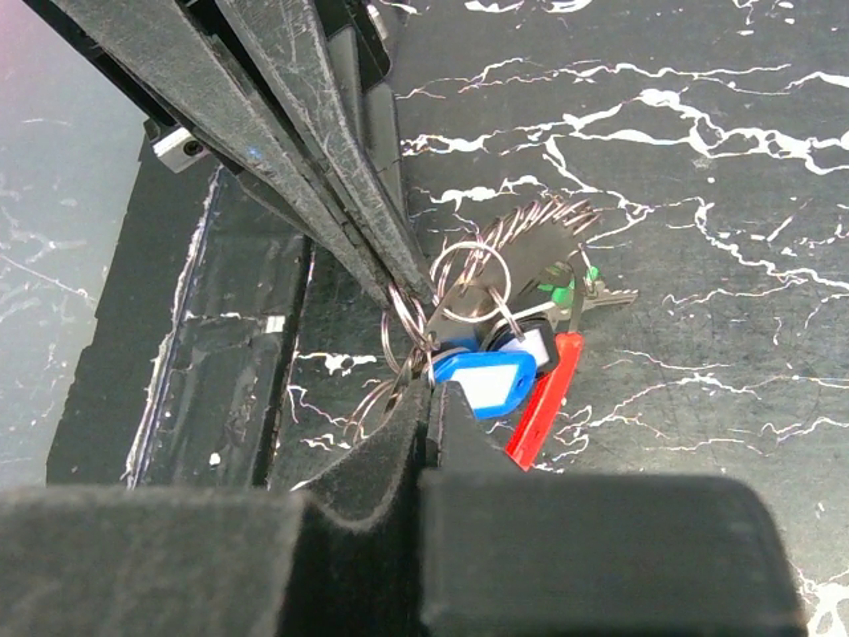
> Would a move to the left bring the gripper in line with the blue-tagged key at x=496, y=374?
no
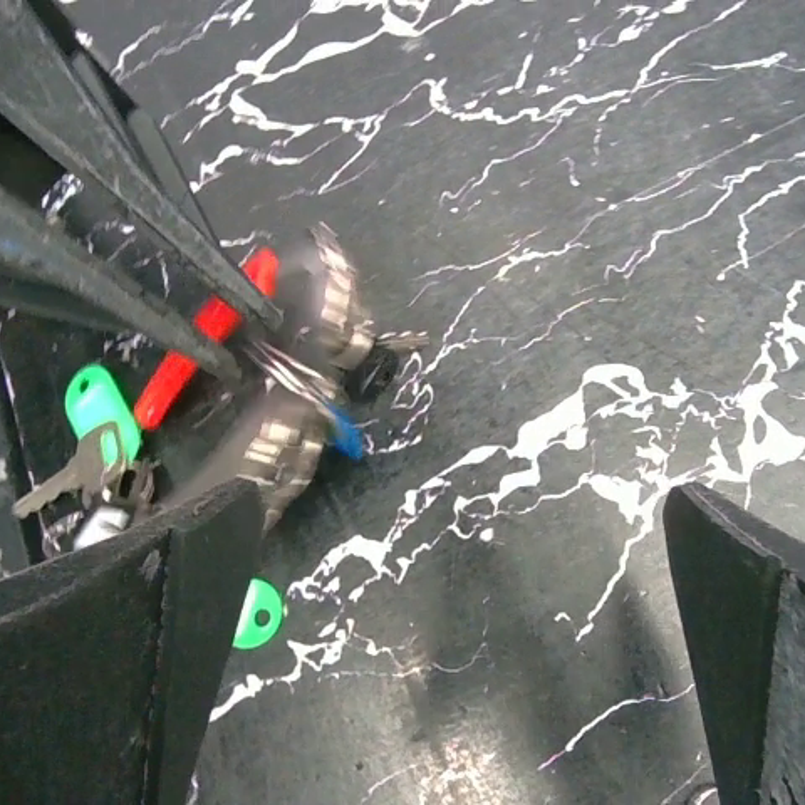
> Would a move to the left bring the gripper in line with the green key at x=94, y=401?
yes
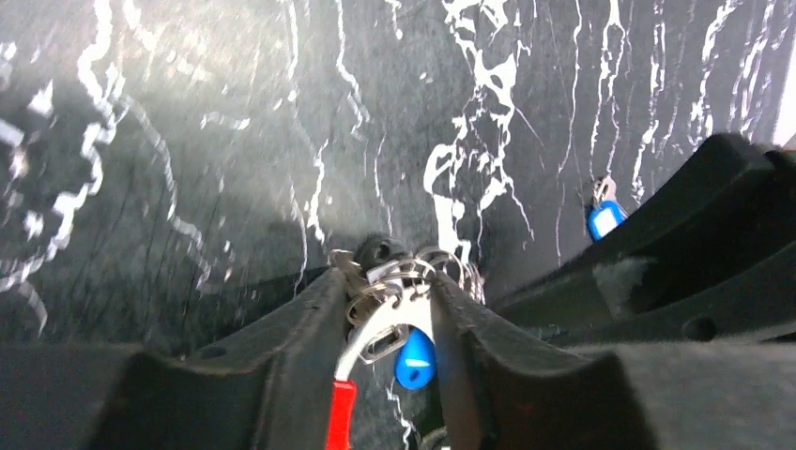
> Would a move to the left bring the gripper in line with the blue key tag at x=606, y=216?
no
